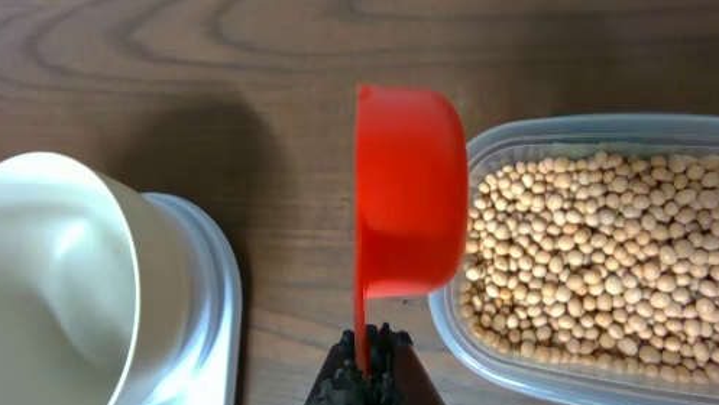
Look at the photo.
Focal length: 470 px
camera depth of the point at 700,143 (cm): 19.1
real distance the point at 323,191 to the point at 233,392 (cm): 14.2
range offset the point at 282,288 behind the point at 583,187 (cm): 9.9
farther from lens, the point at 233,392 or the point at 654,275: point at 233,392
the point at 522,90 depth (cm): 27.9
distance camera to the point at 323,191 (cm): 31.1
